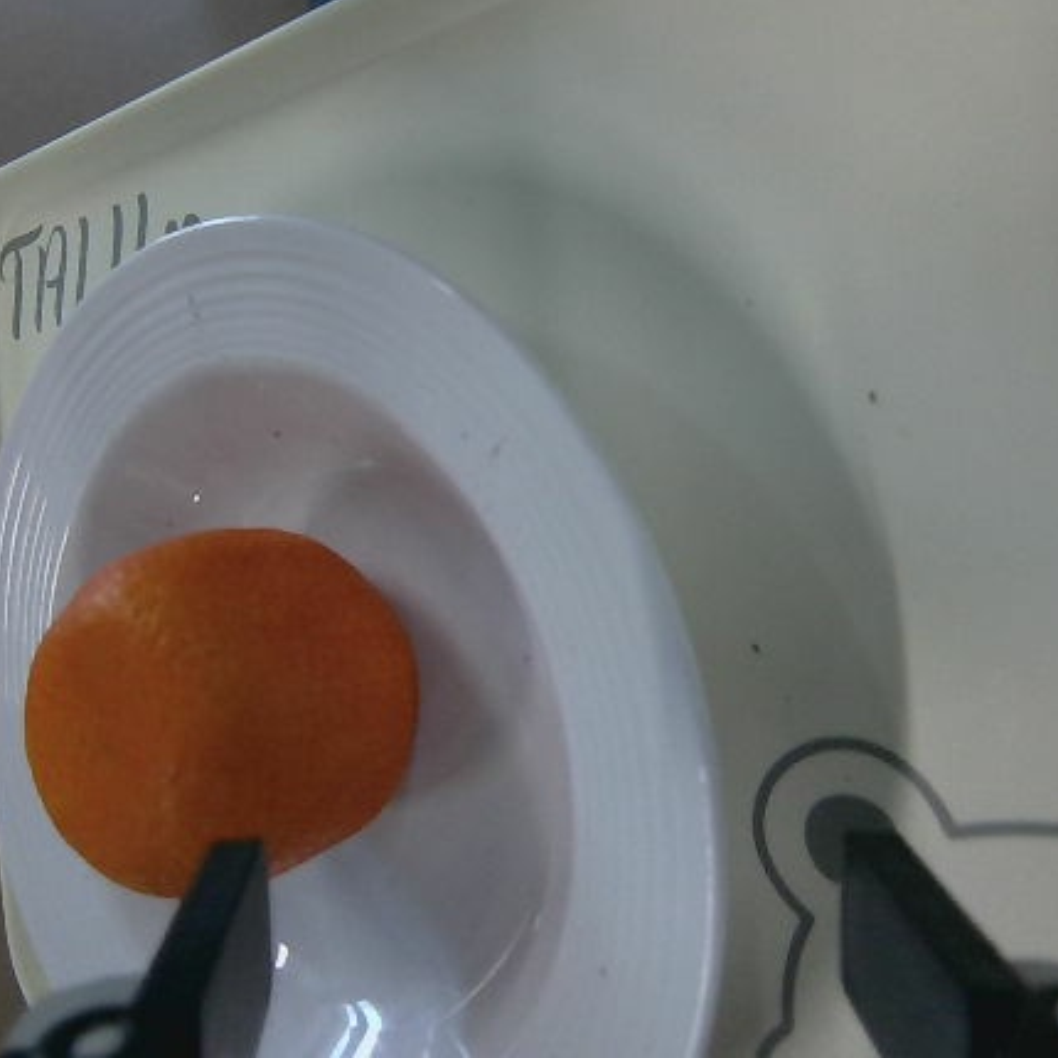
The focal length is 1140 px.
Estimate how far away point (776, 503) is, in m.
0.207
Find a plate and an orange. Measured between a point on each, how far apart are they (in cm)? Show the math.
Plate: pixel (271, 370), depth: about 23.6 cm
Orange: pixel (222, 687), depth: about 21.5 cm
Gap across the image: about 6.2 cm
Depth gap = 23.6 - 21.5 = 2.1 cm
Straight-line distance = sqrt(gap across the image^2 + depth gap^2) = sqrt(6.2^2 + 2.1^2) = 6.5 cm
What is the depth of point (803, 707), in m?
0.204
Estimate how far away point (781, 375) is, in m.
0.205
